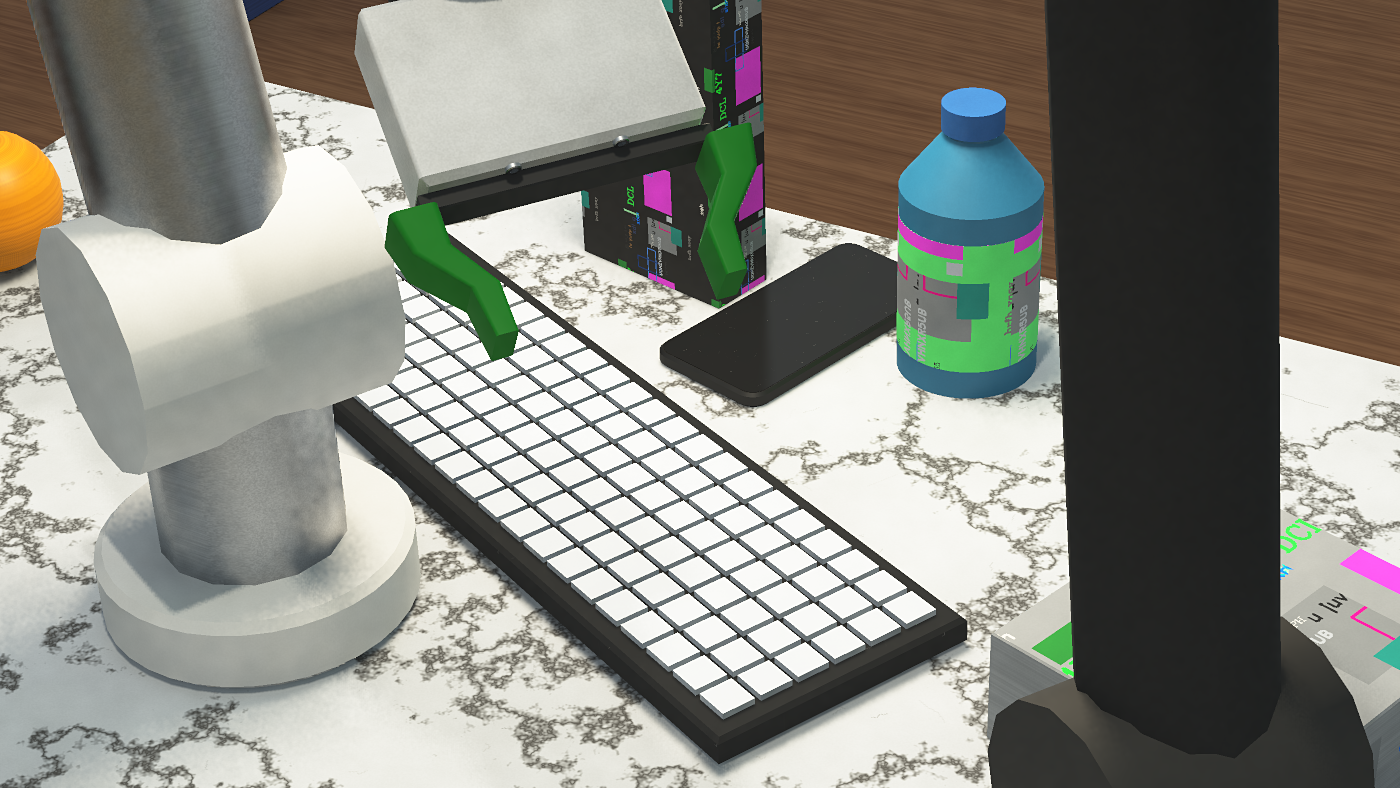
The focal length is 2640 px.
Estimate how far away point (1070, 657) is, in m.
1.023
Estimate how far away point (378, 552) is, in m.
1.127
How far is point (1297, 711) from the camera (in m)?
0.823
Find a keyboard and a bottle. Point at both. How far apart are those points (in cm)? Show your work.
Keyboard: pixel (641, 526), depth: about 116.7 cm
Bottle: pixel (969, 255), depth: about 123.3 cm
Gap across the image: about 19.5 cm
Depth gap = 123.3 - 116.7 = 6.6 cm
Distance = sqrt(gap across the image^2 + depth gap^2) = sqrt(19.5^2 + 6.6^2) = 20.6 cm
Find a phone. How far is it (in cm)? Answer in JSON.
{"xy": [790, 326], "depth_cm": 132.1}
